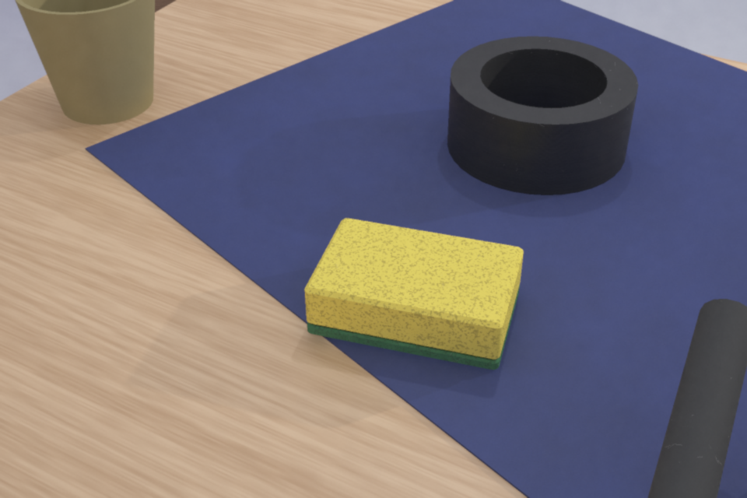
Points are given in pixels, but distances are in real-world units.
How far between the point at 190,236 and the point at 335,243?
0.331ft

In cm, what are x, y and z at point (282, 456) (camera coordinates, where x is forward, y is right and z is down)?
(41.6, -3.9, 8.9)

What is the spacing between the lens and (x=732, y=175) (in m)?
0.58

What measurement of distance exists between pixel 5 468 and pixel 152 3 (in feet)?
1.06

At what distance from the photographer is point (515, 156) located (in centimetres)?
55.6

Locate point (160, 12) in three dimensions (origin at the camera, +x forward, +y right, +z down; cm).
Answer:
(77.8, -17.1, -19.1)

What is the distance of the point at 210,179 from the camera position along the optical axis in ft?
1.92

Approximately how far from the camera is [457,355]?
0.46m

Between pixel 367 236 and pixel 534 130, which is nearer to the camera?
pixel 367 236

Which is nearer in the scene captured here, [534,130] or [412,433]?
[412,433]

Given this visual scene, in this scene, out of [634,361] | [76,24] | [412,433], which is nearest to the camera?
[412,433]

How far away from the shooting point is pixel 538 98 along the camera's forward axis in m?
0.63

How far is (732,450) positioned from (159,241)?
1.026 ft

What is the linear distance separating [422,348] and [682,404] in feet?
0.45

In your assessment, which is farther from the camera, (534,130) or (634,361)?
(534,130)

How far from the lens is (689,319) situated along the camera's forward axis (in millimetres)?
482

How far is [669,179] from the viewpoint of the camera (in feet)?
1.91

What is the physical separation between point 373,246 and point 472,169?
12.4 cm

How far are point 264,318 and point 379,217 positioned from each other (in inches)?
4.03

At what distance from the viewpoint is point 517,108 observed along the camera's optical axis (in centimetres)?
55.3

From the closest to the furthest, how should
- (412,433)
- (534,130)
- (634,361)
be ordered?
1. (412,433)
2. (634,361)
3. (534,130)

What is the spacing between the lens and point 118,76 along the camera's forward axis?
617mm

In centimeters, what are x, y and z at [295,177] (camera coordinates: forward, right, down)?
(58.5, -4.7, -4.4)
